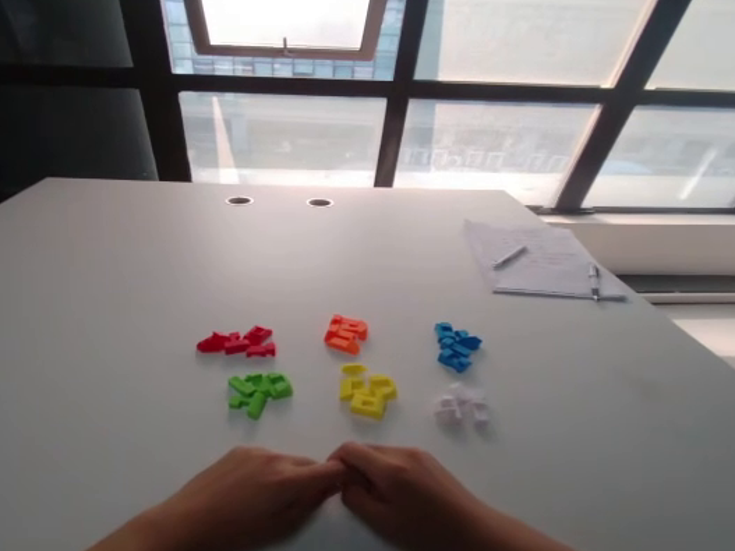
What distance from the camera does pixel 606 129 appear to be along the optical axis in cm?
163.8

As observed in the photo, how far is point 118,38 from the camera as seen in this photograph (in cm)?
122.1

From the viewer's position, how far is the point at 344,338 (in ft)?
1.880

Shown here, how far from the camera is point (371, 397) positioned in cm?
48.9

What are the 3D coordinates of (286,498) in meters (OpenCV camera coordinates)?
(-0.066, 0.232, 0.351)

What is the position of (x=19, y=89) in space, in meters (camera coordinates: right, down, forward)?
(-1.138, -0.812, 1.265)

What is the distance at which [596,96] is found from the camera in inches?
65.76

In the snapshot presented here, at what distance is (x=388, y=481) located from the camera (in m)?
0.355

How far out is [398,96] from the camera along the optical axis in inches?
58.47

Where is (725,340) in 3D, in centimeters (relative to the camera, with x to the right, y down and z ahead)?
(130.2, 31.2, 178.3)

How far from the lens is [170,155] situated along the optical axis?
1.504 meters

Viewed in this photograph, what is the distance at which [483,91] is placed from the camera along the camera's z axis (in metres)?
1.604
